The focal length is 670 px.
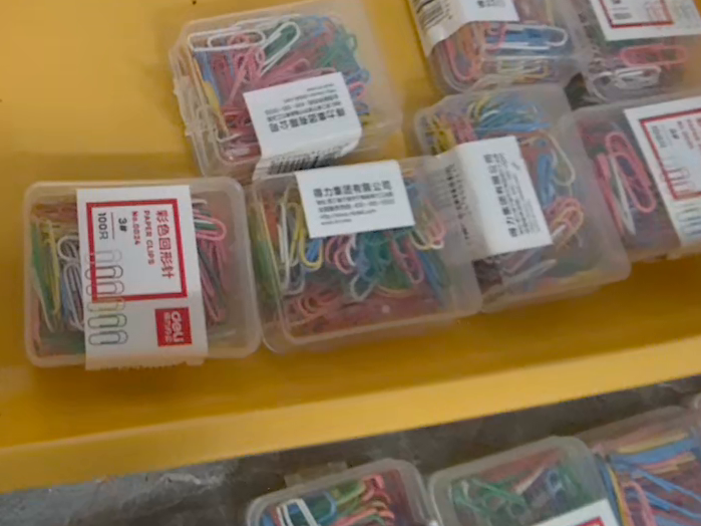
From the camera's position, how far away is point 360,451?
242 mm

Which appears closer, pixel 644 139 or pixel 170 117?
pixel 170 117

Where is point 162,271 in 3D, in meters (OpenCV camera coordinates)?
(-0.054, 0.003, 0.195)

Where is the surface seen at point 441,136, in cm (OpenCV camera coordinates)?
(2.8, -4.3, 26.1)

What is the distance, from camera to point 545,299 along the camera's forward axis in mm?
263

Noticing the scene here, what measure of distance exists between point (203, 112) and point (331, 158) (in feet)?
0.152

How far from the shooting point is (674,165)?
0.940 ft

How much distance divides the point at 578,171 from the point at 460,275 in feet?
0.207

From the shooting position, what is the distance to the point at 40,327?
0.179 metres

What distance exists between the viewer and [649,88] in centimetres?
29.6

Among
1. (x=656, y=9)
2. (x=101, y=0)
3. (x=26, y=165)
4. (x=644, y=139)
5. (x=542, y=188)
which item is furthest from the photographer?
(x=656, y=9)

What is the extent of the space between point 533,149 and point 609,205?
1.22 inches

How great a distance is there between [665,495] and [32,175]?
0.214 meters

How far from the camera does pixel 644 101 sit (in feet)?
0.958

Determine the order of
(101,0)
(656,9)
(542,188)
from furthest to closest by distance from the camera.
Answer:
(656,9) > (542,188) > (101,0)

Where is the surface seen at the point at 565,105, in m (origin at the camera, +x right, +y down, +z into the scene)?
(0.070, -0.055, 0.279)

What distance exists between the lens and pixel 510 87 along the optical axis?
10.72 inches

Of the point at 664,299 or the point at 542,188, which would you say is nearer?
the point at 542,188

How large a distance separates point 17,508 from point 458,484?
0.428ft

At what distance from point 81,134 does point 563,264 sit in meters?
0.164

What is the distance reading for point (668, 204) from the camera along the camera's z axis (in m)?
0.281

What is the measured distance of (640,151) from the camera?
0.284 m
